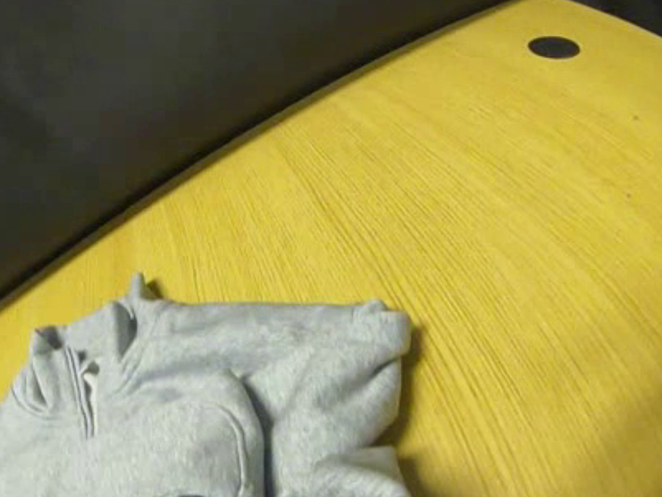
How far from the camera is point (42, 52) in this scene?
1.313 feet

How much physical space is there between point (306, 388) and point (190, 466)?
0.086 m

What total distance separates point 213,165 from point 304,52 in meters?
0.184

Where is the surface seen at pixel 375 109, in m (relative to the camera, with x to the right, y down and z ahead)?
(0.058, -0.163, 0.545)

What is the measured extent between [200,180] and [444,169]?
28.1 cm

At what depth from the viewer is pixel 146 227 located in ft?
1.856

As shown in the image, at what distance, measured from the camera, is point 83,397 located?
1.259ft

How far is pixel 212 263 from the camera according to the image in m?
0.472

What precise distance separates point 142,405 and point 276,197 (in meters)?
0.258

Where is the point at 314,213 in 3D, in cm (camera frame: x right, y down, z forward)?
(-1.3, -3.4, 46.5)

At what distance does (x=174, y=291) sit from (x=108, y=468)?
0.671 feet

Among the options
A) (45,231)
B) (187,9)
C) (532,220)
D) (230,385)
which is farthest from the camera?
(45,231)

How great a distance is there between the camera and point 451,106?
1.630ft

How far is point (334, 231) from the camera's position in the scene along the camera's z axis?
0.439m

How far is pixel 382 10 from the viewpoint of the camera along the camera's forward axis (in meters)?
0.533

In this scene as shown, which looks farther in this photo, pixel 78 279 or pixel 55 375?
pixel 78 279

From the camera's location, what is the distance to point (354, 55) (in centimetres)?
58.2

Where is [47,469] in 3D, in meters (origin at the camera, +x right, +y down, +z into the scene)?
(-0.203, 0.184, 0.315)

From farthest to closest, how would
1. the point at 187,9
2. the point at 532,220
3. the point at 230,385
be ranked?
the point at 187,9 > the point at 532,220 > the point at 230,385

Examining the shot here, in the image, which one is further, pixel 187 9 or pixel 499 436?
pixel 187 9

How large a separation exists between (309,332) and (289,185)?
223 mm

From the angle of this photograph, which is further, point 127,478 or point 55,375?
point 55,375

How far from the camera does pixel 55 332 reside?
1.523 feet
